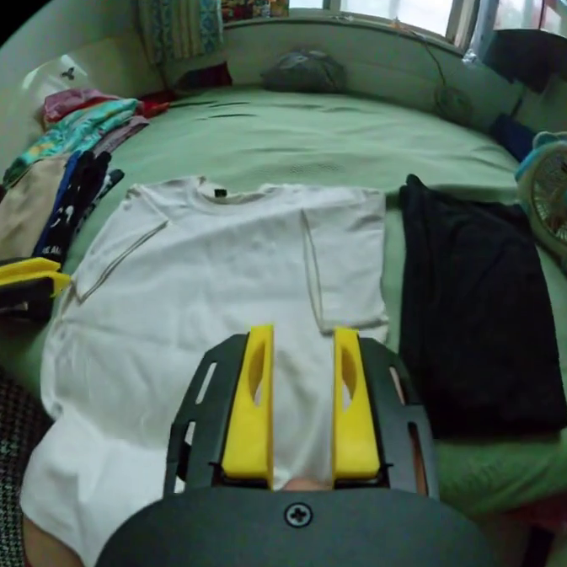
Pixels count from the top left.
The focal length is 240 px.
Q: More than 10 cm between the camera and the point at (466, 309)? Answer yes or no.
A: yes
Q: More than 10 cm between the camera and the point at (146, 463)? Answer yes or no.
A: yes
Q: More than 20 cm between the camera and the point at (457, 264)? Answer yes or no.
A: yes
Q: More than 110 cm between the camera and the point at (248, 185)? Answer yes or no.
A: no
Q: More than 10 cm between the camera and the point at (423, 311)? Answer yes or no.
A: yes
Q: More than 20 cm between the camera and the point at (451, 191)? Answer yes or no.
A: yes
